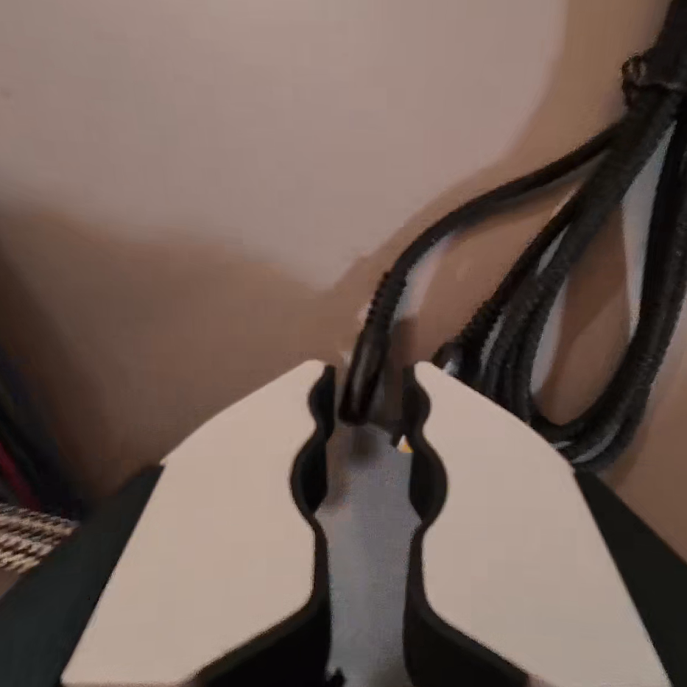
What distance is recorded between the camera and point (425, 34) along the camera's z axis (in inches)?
6.14

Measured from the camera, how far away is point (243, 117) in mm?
166

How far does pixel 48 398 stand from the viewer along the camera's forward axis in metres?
0.180

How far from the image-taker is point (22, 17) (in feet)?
0.582

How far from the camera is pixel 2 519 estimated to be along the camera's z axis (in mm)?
138

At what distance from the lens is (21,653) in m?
0.065

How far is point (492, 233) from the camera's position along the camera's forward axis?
15.4 cm

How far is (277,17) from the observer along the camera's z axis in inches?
6.43

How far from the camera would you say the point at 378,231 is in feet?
0.523
